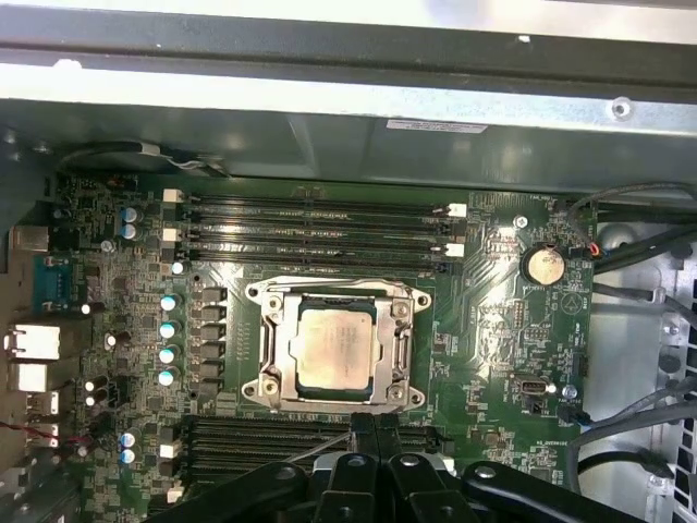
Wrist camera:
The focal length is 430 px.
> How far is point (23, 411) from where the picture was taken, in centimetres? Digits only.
22.4
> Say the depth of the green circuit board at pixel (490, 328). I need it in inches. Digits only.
9.6
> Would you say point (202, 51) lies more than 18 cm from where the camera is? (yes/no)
No.
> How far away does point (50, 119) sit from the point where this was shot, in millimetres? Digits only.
151
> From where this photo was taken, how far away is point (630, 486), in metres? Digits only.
0.262
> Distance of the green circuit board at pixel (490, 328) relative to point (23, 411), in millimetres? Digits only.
254
